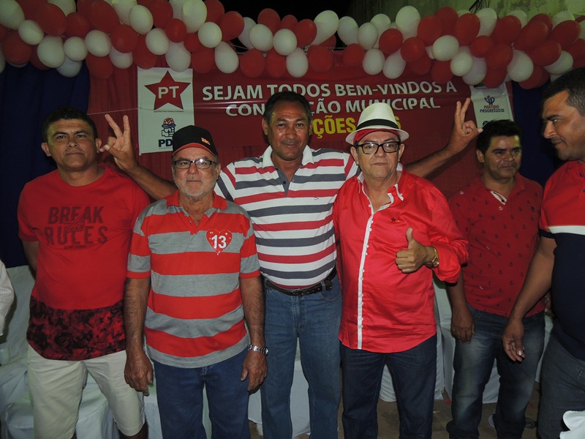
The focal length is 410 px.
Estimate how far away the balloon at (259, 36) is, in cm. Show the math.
Endpoints: (261, 24), (261, 51)
Actual size ≈ 16.7 cm
Apparent size = 51 - 24 = 27 px
Depth = focal length × actual size / apparent size = 410 × 16.7 / 27 = 253.6 cm
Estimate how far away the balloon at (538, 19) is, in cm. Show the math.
Endpoints: (529, 19), (552, 28)
Actual size ≈ 15.9 cm
Apparent size = √((552 - 529)² + (28 - 19)²) = 25 px
Depth = focal length × actual size / apparent size = 410 × 15.9 / 25 = 260.8 cm
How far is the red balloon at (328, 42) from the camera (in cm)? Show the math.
Endpoints: (320, 45), (335, 35)
Actual size ≈ 12.2 cm
Apparent size = √((335 - 320)² + (45 - 35)²) = 18 px
Depth = focal length × actual size / apparent size = 410 × 12.2 / 18 = 277.9 cm
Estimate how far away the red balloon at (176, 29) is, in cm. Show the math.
Endpoints: (176, 18), (176, 42)
Actual size ≈ 15.0 cm
Apparent size = 42 - 18 = 24 px
Depth = focal length × actual size / apparent size = 410 × 15.0 / 24 = 256.2 cm
